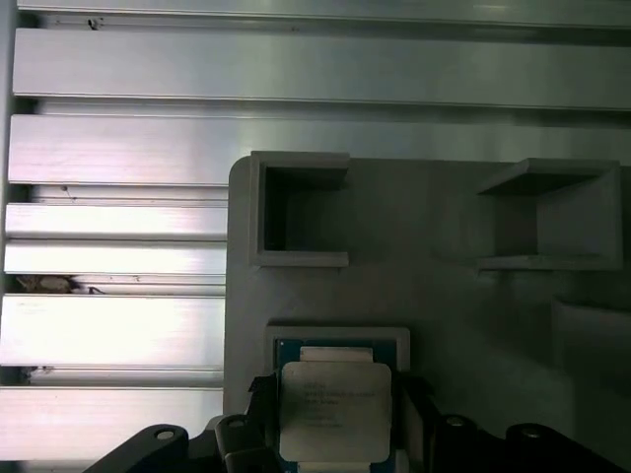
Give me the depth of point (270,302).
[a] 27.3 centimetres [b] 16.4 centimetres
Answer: [b]
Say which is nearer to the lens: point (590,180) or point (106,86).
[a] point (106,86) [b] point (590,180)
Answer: [b]
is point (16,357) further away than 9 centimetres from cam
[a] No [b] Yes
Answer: [b]
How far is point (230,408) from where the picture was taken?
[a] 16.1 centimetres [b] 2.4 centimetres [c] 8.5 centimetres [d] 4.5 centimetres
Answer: [a]
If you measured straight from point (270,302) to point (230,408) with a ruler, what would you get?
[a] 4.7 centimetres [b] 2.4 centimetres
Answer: [a]
